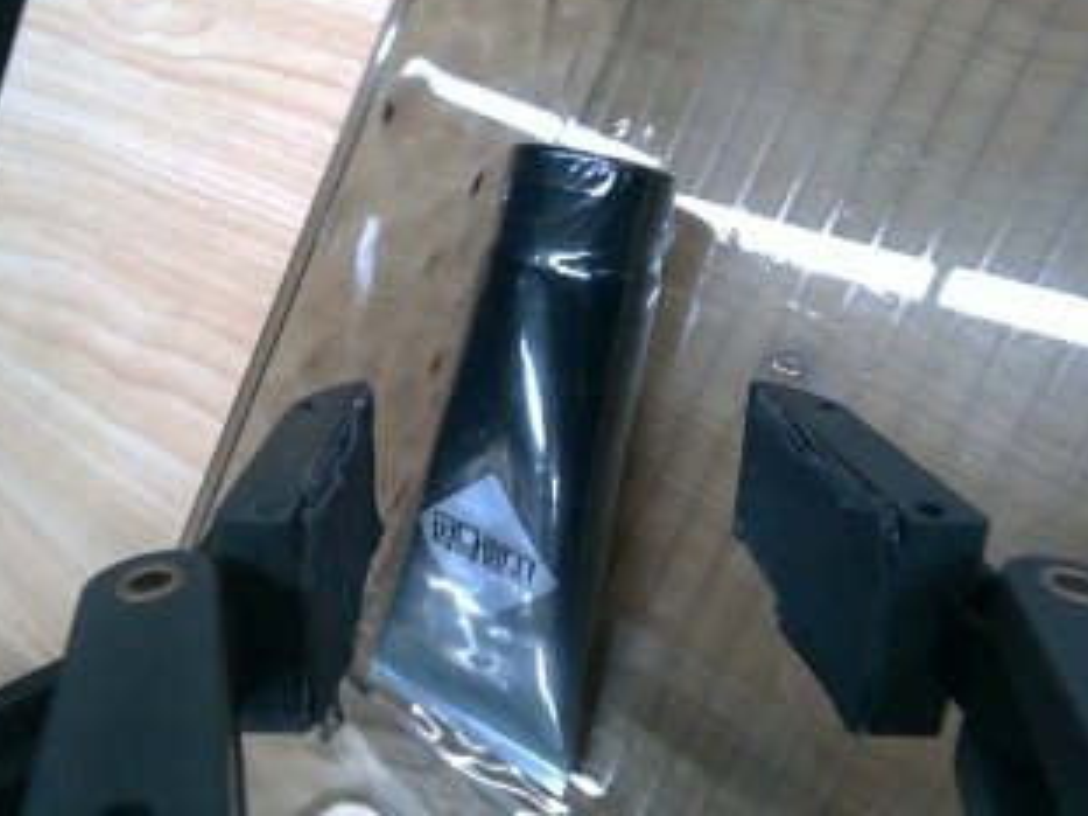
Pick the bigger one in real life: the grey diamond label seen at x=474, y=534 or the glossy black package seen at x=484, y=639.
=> the glossy black package
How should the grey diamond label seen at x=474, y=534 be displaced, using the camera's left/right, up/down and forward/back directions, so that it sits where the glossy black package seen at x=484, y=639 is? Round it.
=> 0 inches right, 1 inch down and 0 inches forward
